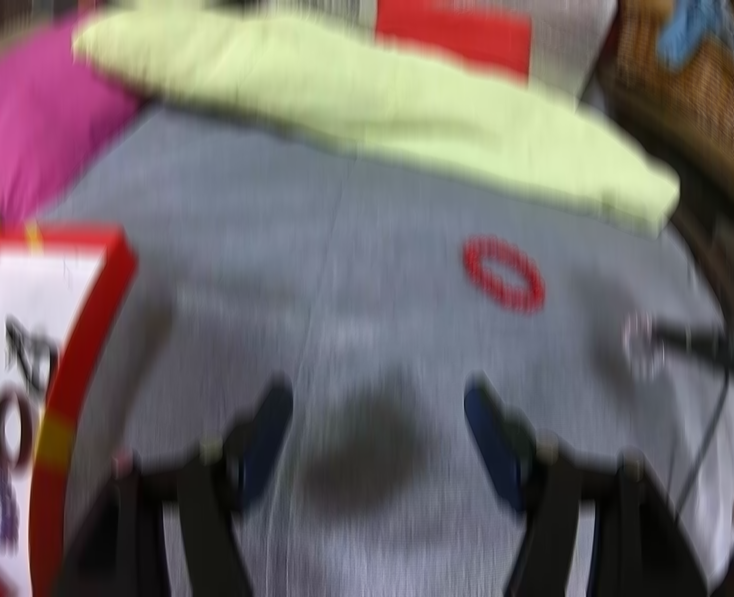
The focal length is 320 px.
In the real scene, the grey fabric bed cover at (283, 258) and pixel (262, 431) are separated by 134 millimeters, point to point.
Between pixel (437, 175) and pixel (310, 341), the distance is 224 millimeters.
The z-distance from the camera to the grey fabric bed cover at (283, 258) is 197 millimeters.
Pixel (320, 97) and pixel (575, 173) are 306 millimeters apart.
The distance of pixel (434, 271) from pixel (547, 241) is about 136 millimeters.
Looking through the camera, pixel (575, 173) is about 308 millimeters away.
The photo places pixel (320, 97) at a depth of 261 millimeters.
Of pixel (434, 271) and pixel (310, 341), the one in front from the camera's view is pixel (310, 341).
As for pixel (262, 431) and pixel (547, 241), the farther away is pixel (547, 241).
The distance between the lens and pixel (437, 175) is 300 millimeters.
